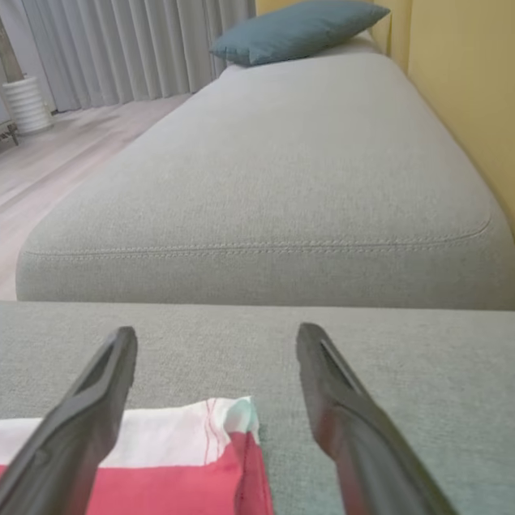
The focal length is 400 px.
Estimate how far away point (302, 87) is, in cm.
80.9
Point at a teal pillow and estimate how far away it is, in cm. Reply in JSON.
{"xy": [284, 36], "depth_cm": 123.3}
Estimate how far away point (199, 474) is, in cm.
13.5
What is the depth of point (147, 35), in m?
3.18
